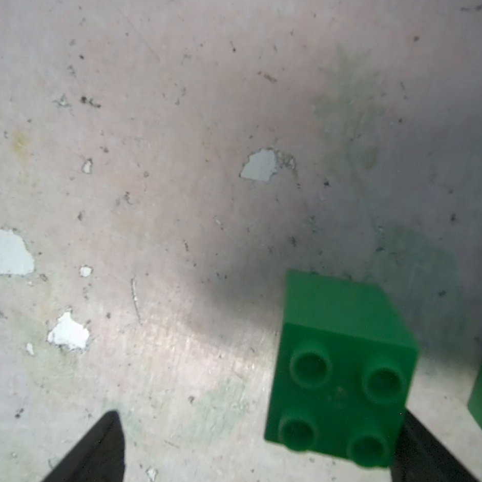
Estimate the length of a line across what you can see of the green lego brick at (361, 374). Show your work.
Real size ~ 2.8 cm
Opposite edges: (277, 359), (409, 383)
Apparent size = sqrt((409 - 277)**2 + (383 - 359)**2) = 134 px
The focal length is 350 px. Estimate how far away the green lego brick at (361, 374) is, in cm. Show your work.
Distance from the camera = focal length * real size / apparent size = 350 * 2.8 / 134 = 7.3 cm
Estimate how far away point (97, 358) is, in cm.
13.4
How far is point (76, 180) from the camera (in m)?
0.12
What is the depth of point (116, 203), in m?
0.12
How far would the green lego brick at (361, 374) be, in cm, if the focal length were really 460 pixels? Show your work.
Distance from the camera = focal length * real size / apparent size = 460 * 2.8 / 134 = 9.6 cm
